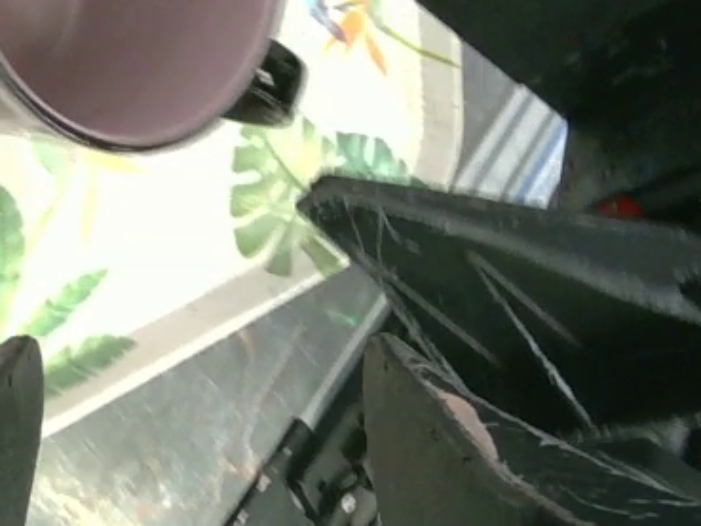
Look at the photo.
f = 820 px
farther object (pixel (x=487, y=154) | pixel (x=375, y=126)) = pixel (x=487, y=154)
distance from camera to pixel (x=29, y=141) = 9.5 in
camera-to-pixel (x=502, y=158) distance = 20.3 in
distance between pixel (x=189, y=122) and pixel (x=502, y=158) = 14.2 in
